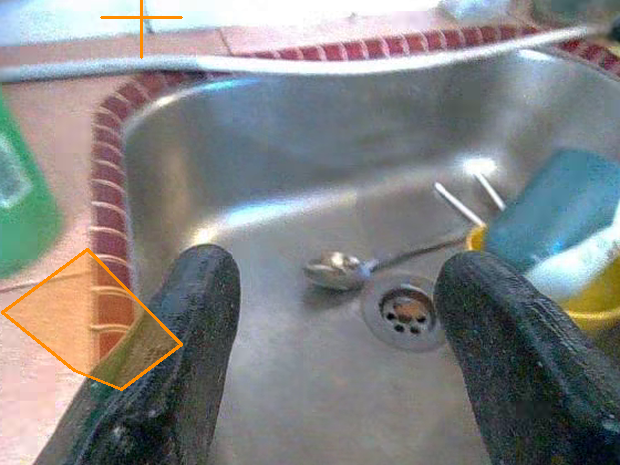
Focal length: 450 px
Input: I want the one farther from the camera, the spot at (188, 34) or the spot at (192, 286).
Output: spot at (188, 34)
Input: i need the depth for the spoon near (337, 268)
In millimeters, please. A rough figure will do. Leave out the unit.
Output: 397
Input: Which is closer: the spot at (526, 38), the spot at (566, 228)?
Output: spot at (566, 228)
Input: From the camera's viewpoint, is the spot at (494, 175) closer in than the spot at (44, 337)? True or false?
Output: False.
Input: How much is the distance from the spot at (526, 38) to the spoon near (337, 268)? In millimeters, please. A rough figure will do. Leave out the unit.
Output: 269
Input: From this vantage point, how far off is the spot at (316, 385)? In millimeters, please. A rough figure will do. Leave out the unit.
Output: 337
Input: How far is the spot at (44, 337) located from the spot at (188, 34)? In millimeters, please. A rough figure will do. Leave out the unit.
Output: 300
